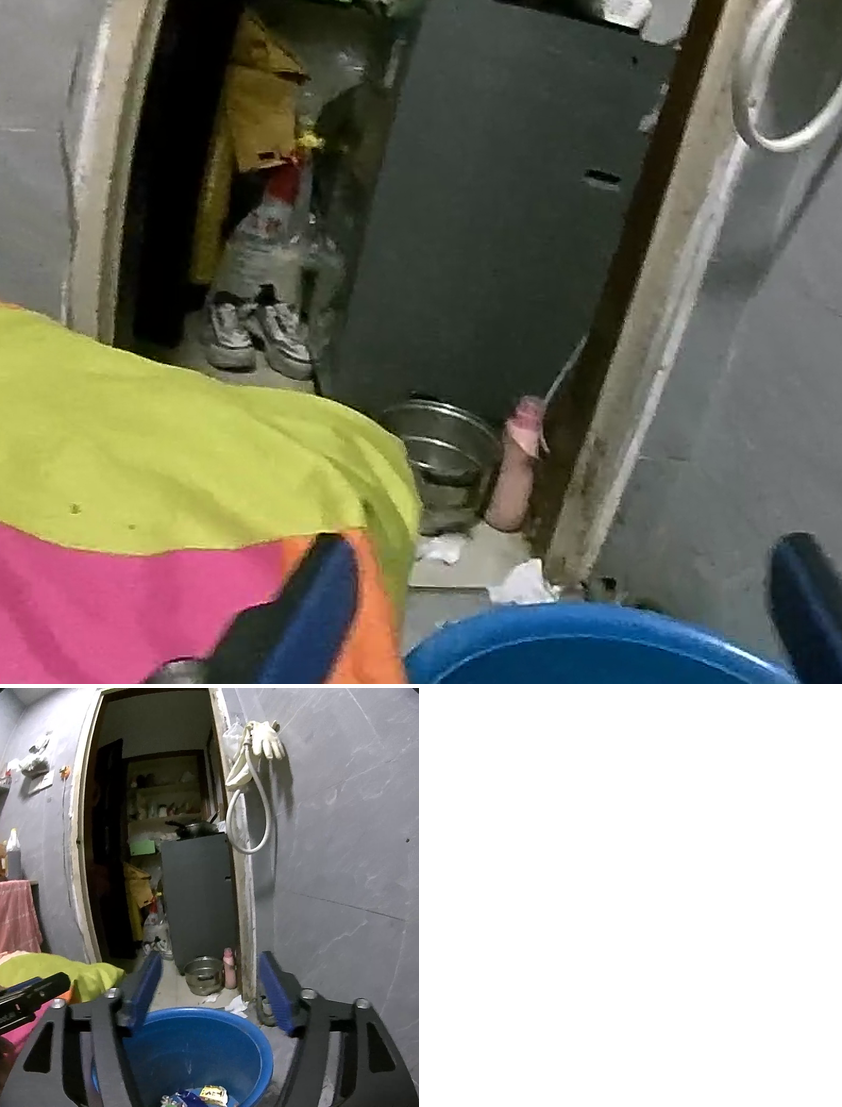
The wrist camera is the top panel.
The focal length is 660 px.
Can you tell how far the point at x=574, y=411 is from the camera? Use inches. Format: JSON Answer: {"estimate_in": 38}
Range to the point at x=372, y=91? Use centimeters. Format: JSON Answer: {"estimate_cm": 124}
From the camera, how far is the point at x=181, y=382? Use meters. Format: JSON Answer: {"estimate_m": 0.28}
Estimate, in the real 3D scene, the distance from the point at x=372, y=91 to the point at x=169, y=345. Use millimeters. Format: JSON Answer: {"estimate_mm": 727}
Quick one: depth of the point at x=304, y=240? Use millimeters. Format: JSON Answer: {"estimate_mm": 1599}
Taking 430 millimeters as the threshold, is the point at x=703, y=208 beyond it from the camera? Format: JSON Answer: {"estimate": true}
